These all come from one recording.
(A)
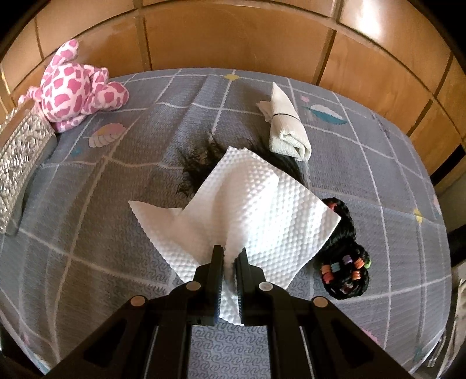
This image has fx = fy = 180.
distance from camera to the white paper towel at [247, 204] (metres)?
about 0.106 m

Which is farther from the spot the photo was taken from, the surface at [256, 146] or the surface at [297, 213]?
the surface at [256, 146]

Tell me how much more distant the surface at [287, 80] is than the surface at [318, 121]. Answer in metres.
about 0.057 m

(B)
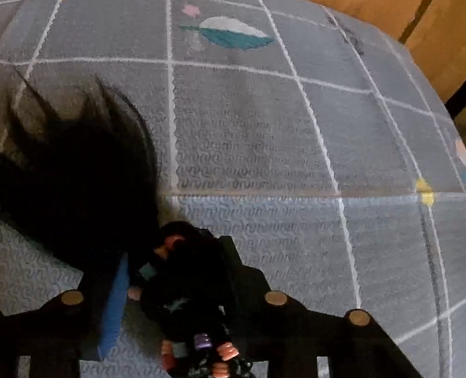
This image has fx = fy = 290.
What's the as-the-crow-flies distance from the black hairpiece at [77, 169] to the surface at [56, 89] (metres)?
about 0.071 m

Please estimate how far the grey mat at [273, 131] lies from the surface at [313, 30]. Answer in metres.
about 0.174 m

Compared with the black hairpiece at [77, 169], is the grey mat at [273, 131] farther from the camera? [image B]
yes

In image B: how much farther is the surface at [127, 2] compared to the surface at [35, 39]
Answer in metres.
about 0.048 m

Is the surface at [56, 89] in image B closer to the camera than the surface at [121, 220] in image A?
no

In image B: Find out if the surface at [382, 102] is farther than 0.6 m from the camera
no

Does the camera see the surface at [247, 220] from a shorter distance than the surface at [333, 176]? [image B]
yes

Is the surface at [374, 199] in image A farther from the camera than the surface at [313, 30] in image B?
no

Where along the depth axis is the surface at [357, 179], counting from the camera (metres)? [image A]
about 0.172 m

